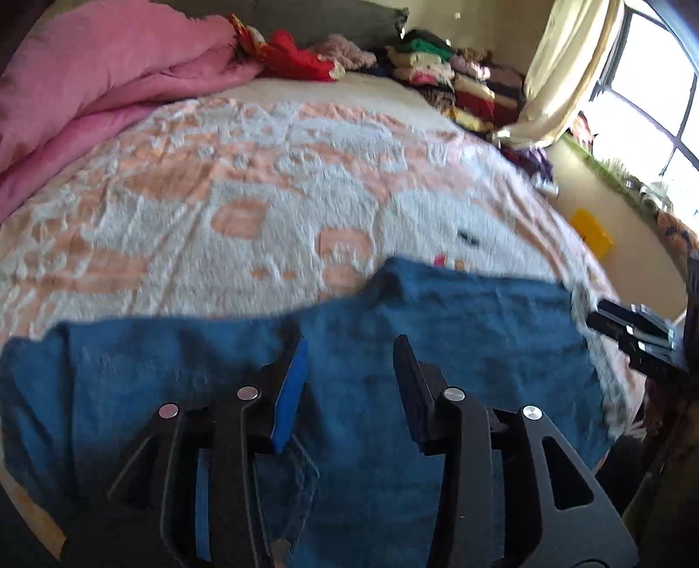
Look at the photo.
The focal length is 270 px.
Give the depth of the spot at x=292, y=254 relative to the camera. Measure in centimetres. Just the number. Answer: 20.1
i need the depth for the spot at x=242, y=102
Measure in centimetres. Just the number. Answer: 46.7
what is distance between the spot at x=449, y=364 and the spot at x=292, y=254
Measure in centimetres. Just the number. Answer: 13.7
